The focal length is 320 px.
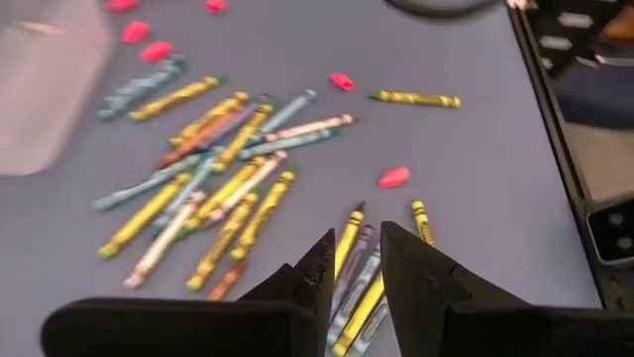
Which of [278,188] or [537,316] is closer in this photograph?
[537,316]

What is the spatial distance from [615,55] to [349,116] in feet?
3.399

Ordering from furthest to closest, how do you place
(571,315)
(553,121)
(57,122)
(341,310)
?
1. (553,121)
2. (57,122)
3. (341,310)
4. (571,315)

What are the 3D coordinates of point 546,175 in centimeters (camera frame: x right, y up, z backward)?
(20.5, 0.6, -28.8)

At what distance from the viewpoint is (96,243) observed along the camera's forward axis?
0.751 ft

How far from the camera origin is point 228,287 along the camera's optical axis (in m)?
0.218

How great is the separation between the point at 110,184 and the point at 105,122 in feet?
0.210

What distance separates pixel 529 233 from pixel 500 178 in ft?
0.168

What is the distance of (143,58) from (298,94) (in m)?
0.160

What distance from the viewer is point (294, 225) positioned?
247 mm

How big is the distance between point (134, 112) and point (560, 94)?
97.4 centimetres

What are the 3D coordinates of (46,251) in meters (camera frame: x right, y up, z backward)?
(-0.193, -0.049, -0.224)

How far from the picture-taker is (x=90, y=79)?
0.957ft

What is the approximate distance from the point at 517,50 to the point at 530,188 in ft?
0.611

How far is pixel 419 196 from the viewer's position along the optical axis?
0.876ft

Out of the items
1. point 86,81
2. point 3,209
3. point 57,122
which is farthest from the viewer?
point 86,81

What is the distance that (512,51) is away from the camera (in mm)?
366

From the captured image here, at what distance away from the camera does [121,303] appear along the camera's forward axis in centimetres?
3.4

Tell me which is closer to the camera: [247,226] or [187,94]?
[247,226]

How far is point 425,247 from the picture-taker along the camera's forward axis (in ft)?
0.277

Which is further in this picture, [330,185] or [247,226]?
[330,185]

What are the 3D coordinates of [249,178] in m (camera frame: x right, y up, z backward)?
(-0.057, 0.003, -0.258)

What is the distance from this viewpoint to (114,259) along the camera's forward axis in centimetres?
22.5
